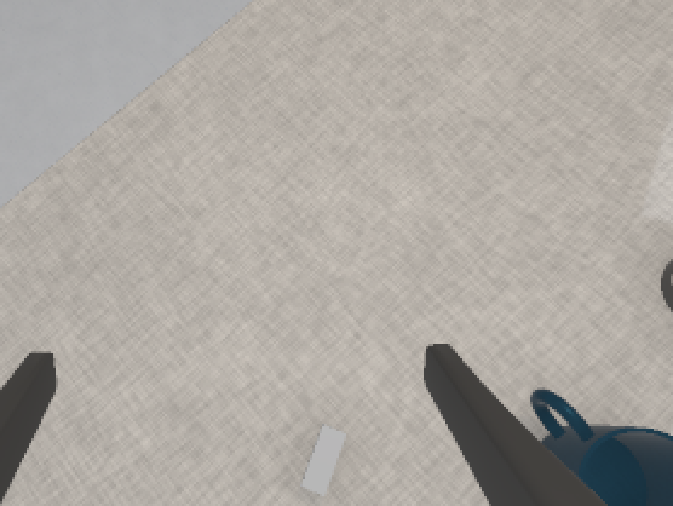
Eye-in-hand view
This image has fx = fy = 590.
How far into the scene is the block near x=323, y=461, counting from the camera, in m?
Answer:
0.451
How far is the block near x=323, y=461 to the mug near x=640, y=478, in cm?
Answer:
22.6
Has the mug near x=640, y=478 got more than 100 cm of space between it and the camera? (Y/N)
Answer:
N
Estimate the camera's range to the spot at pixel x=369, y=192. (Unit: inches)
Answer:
20.6
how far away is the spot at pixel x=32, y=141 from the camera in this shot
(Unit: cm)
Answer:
148.3
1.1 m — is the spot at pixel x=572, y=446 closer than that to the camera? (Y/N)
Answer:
Y
